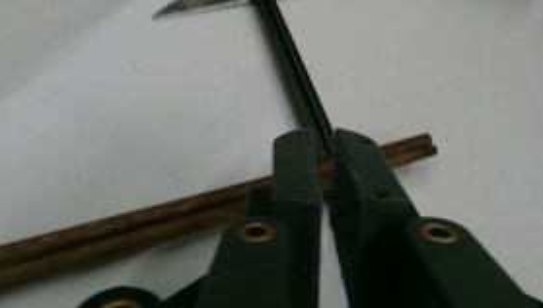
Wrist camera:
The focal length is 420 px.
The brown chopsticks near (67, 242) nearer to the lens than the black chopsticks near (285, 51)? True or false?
True.
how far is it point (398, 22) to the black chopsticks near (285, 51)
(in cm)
7.5 centimetres.
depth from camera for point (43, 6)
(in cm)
18.1 centimetres.
